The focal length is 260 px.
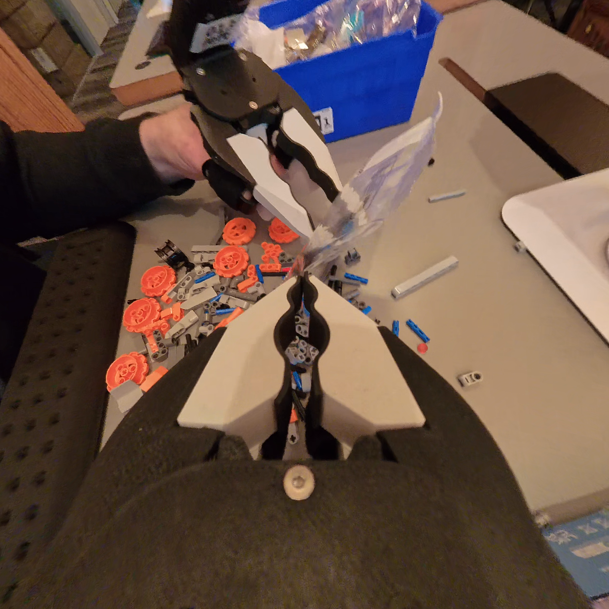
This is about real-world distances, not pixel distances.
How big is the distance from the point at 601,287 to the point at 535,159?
17.1cm

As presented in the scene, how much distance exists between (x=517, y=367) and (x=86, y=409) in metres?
0.36

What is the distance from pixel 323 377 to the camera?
76 mm

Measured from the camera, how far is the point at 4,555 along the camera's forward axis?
0.597ft

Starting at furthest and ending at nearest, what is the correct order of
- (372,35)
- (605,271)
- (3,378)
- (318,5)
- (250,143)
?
(318,5)
(372,35)
(3,378)
(605,271)
(250,143)

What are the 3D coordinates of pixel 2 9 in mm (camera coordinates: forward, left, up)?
(2192, 2603, 2533)

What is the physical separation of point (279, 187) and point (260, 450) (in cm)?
20.7

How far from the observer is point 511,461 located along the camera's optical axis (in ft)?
0.59

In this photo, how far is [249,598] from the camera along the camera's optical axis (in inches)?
1.47

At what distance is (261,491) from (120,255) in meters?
0.36

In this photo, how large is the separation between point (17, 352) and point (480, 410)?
44.9cm

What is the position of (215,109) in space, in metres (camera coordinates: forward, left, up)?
(0.193, 0.067, 0.146)

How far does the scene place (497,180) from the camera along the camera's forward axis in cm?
29.3

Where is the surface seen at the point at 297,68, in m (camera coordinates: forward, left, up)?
(0.281, 0.009, 0.256)

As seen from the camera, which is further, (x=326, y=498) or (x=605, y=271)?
(x=605, y=271)

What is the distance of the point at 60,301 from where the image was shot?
0.935ft

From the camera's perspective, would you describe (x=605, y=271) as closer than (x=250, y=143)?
No

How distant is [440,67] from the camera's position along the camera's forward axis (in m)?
0.41

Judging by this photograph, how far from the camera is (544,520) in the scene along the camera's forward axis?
0.530 feet

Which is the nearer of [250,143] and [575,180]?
[250,143]

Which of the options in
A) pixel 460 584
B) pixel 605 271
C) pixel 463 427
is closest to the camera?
pixel 460 584

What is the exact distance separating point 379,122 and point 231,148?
0.852 feet

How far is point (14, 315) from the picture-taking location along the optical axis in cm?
28.5
